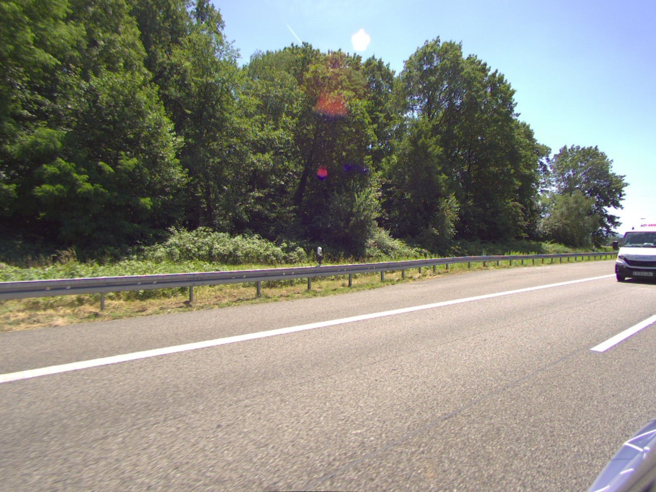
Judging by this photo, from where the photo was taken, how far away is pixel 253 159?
33.8 m

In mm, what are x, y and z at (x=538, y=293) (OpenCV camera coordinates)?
(6084, 1321, 12053)

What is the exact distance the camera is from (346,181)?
37247mm

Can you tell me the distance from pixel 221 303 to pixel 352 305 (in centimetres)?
308

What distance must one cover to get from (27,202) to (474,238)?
150 feet

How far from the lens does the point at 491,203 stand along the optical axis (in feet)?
182

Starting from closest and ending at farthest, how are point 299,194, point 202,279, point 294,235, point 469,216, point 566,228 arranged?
point 202,279, point 294,235, point 299,194, point 469,216, point 566,228

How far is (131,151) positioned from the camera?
23.8m

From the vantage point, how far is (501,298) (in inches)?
433

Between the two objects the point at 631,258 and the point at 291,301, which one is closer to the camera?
the point at 291,301

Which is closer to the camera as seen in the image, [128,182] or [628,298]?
[628,298]

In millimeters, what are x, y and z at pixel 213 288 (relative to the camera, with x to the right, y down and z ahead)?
(-3410, 1213, 11991)

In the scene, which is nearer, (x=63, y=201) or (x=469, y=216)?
(x=63, y=201)

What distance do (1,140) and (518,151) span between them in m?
55.9

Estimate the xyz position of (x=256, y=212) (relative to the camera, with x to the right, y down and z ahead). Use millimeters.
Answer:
(-6515, -2908, 36610)

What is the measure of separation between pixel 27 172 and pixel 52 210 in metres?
2.44

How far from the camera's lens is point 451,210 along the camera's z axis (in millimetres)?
41639

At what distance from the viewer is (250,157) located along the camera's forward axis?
33.1 meters

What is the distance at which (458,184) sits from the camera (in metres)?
49.5

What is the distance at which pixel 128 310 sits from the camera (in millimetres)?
8105

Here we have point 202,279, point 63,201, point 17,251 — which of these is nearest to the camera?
point 202,279

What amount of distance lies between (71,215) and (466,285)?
20021 mm

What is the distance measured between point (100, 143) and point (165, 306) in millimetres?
20063
